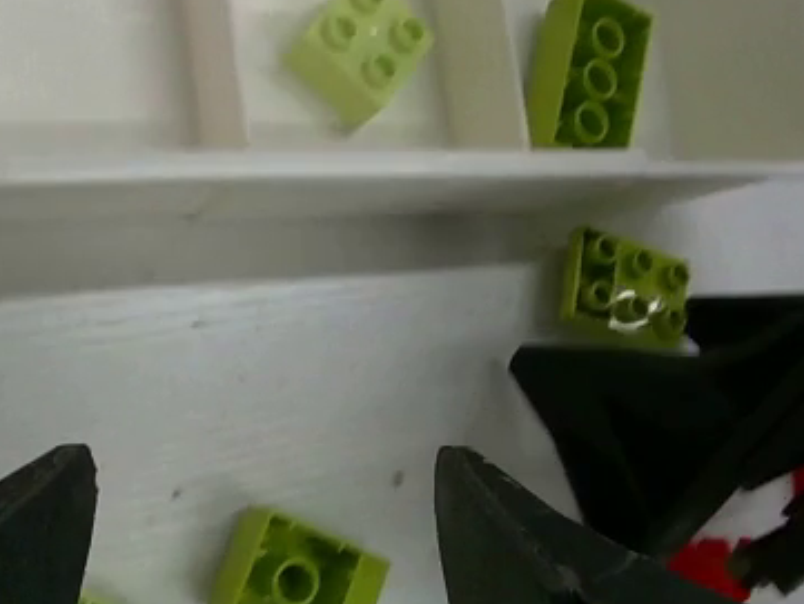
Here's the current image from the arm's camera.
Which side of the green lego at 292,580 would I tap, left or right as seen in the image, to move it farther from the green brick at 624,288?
right
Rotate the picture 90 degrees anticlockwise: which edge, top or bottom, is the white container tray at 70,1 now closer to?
bottom
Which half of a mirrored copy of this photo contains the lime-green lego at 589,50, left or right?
left
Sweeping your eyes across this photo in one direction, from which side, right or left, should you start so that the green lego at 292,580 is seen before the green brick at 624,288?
left
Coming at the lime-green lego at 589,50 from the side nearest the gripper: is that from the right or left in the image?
left
